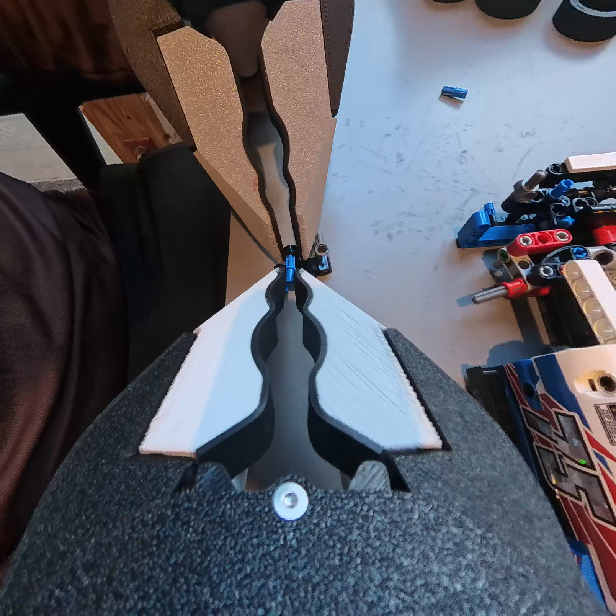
Quick one: depth of the point at (1, 425)?
a. 0.092 m
b. 0.160 m
Answer:
b
Which of the point at (107, 418) and the point at (238, 344) is at the front, depth-wise?
a. the point at (107, 418)
b. the point at (238, 344)
Answer:
a
Quick one: depth of the point at (438, 592)?
a. 0.013 m
b. 0.044 m
c. 0.024 m
d. 0.007 m
Answer:
b
Which is the far one, the point at (211, 456) or the point at (612, 58)?
a. the point at (211, 456)
b. the point at (612, 58)
Answer:
b
Find the distance between the point at (119, 167) and the camera.
a. 0.469 m
b. 0.325 m
Answer:
b
What's the spatial distance between the point at (211, 456) and the point at (238, 344)?
a. 0.016 m
b. 0.007 m
c. 0.034 m
d. 0.003 m
Answer:
c
How much distance lies between the point at (438, 592) and the point at (119, 167), point to point?
a. 0.935 m
b. 0.409 m
c. 0.270 m
d. 0.618 m
Answer:
b
